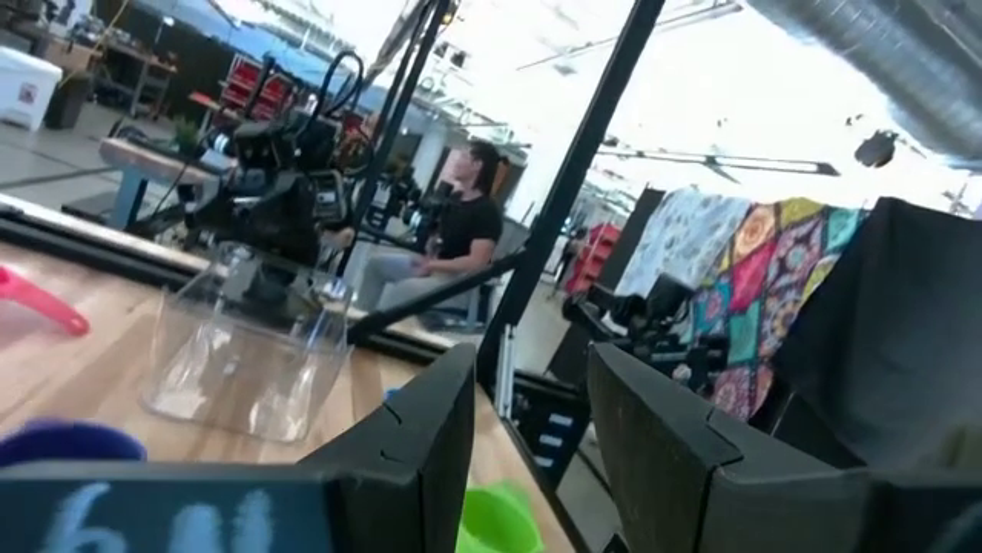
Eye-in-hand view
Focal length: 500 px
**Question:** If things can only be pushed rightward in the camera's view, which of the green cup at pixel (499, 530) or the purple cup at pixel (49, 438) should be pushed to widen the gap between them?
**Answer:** the green cup

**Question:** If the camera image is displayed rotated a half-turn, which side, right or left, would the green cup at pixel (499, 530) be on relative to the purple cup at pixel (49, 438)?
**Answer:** left

